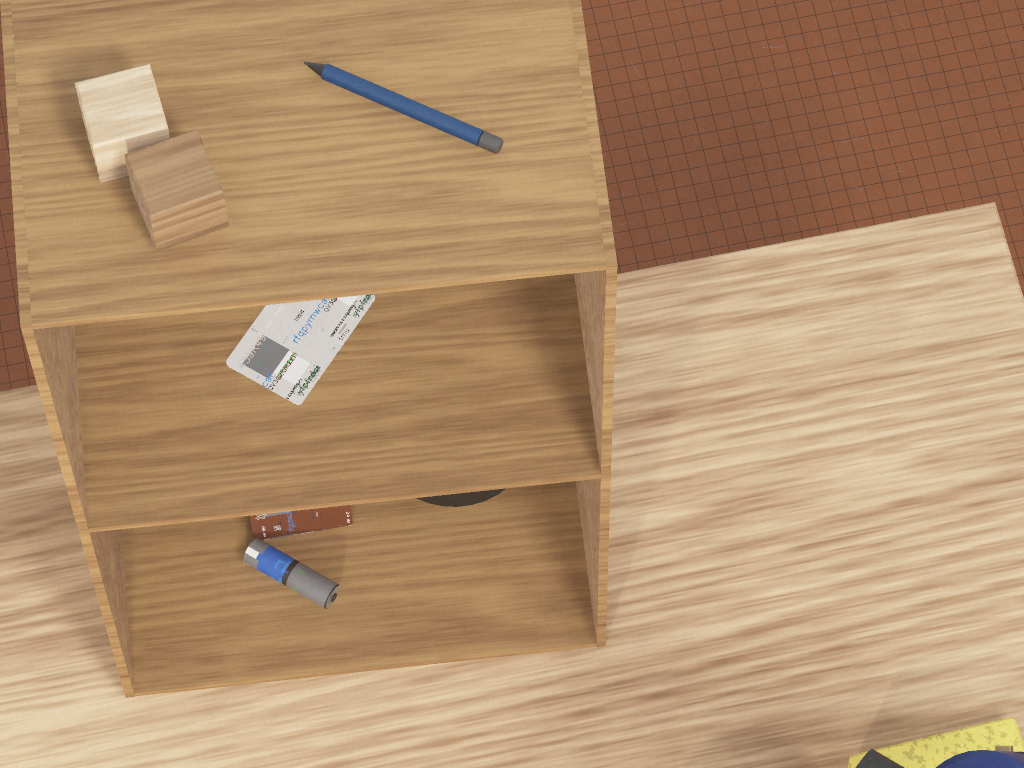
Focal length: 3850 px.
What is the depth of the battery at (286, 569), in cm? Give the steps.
Actual size ≈ 6.7 cm
Edge pixels: (248, 548), (335, 598)
Size in pixels = sqrt((335 - 248)^2 + (598 - 548)^2) = 100 px
Depth = focal length * actual size / size in pixels = 3850 * 6.7 / 100 = 257.9 cm
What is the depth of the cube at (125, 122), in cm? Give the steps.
Actual size ≈ 4.1 cm
Edge pixels: (87, 133), (162, 112)
Size in pixels = sqrt((162 - 87)^2 + (133 - 112)^2) = 78 px
Depth = focal length * actual size / size in pixels = 3850 * 4.1 / 78 = 202.4 cm
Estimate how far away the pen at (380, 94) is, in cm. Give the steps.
Actual size ≈ 12.0 cm
Edge pixels: (304, 62), (501, 147)
Size in pixels = sqrt((501 - 304)^2 + (147 - 62)^2) = 215 px
Depth = focal length * actual size / size in pixels = 3850 * 12.0 / 215 = 214.9 cm
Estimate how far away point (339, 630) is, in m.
2.525
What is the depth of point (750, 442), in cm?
258.7
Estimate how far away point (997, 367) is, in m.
2.609
